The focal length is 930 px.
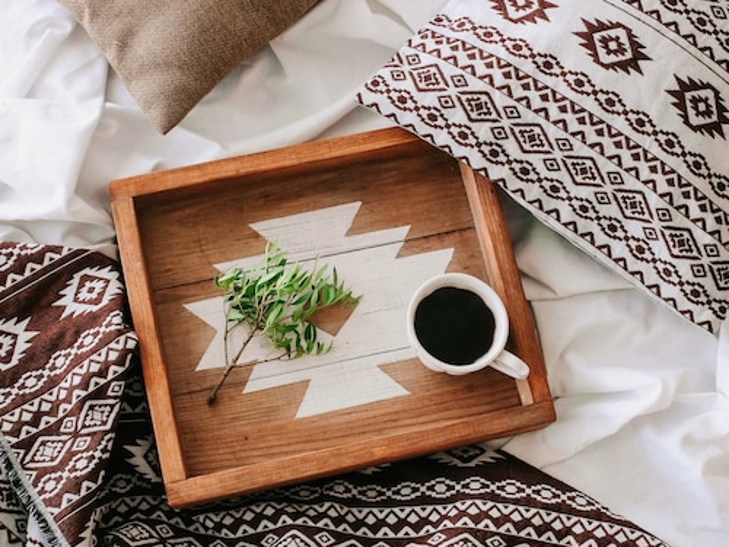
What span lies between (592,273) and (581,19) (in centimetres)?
27

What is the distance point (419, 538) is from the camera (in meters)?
0.96

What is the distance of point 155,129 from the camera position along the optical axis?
1.06 metres

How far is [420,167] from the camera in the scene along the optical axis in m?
1.04

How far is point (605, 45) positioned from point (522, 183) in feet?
0.52

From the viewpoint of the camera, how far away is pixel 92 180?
1.05 metres

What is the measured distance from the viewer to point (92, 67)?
1082 millimetres

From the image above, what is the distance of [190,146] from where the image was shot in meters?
1.06

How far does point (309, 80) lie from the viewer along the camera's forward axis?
1083 millimetres

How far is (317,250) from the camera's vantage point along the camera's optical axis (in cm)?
100

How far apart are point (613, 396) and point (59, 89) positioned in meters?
0.71

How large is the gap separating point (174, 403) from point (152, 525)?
0.42ft

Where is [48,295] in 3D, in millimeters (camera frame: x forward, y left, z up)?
(990, 335, -23)

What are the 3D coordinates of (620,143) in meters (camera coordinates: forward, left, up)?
(0.93, -0.26, 0.13)

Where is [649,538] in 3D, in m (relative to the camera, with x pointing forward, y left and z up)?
(0.96, -0.29, -0.27)

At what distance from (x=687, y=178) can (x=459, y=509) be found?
16.0 inches

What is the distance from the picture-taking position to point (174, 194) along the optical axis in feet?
3.28

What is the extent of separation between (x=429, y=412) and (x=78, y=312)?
15.0 inches
